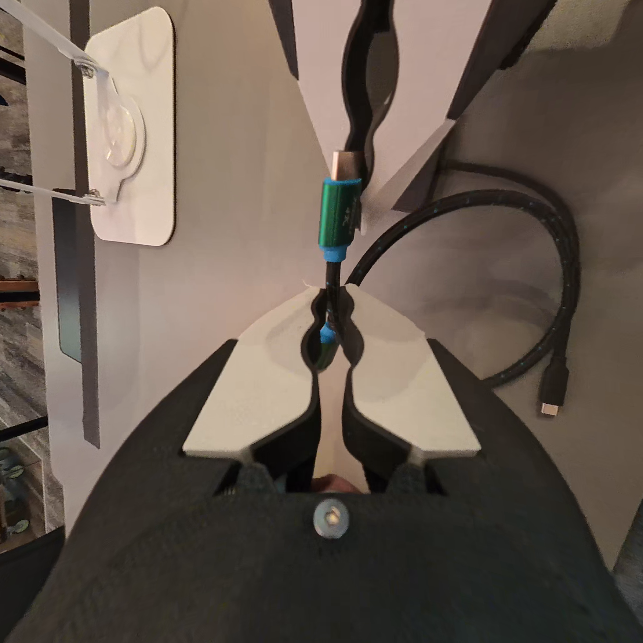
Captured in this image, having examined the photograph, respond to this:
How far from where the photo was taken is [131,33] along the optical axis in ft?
1.009

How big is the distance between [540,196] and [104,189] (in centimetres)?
44.5

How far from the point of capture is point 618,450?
0.519 feet

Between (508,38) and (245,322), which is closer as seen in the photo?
(508,38)

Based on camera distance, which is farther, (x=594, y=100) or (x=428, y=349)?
(x=594, y=100)

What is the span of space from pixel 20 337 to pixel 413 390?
345.1cm

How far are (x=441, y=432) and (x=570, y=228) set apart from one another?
0.157 metres

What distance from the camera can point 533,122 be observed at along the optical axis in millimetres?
156

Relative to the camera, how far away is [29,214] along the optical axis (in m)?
2.138

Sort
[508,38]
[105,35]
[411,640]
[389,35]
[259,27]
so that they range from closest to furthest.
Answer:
[411,640], [508,38], [389,35], [259,27], [105,35]

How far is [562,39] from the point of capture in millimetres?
145

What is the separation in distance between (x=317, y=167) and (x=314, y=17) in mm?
141

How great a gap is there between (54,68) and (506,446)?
63.4 cm

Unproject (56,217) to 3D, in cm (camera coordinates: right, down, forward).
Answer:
(-39.2, -15.5, 45.5)

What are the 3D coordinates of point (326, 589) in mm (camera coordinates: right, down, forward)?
(1, 38, 43)

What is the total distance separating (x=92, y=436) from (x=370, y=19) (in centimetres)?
61.7

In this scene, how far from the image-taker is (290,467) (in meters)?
0.075

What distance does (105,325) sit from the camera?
424 millimetres

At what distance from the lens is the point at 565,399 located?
0.167 meters

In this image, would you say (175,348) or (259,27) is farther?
(175,348)

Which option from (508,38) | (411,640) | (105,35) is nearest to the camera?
(411,640)

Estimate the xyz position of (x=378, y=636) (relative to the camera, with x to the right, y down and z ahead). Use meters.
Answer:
(0.008, 0.040, 0.039)

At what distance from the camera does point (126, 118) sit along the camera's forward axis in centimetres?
31.8
